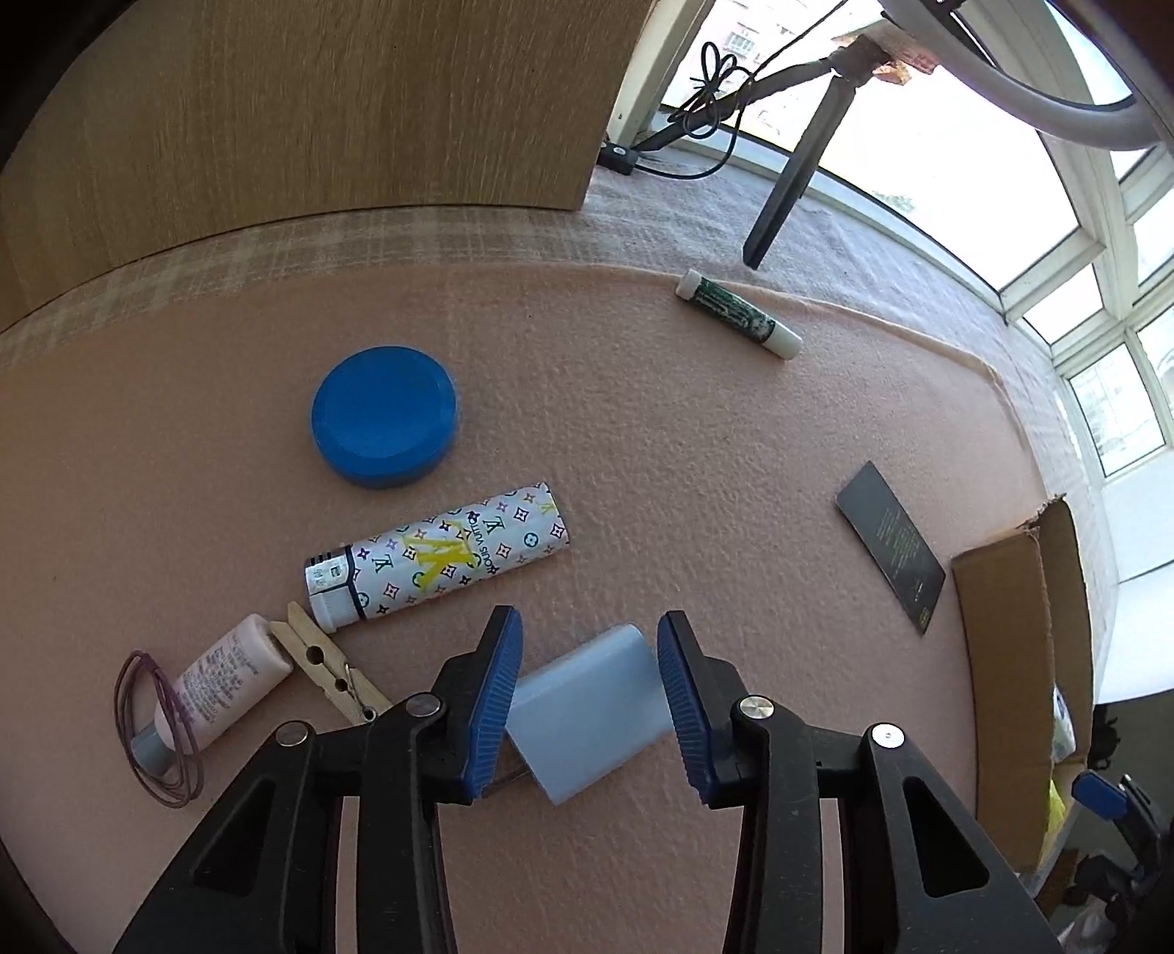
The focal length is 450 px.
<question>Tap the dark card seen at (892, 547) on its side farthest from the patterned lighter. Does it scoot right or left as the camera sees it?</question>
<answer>left</answer>
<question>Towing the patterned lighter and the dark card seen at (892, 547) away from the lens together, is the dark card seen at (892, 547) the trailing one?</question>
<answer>no</answer>
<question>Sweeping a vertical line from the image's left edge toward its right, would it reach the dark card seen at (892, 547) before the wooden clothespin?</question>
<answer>no</answer>
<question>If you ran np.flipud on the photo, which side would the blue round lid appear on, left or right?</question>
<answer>left</answer>
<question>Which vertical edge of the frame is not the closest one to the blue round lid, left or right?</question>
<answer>right</answer>
